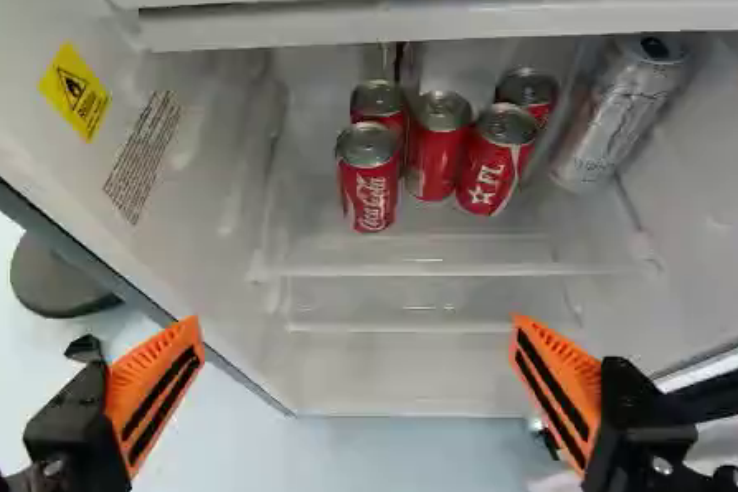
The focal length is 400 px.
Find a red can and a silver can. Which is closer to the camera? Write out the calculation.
Red can: pixel (504, 136), depth ≈ 33.7 cm
Silver can: pixel (643, 66), depth ≈ 30.3 cm
Depths: 30.3 < 33.7
Answer: silver can
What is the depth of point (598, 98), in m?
0.339
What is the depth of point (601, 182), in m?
0.406
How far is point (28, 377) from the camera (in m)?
0.717
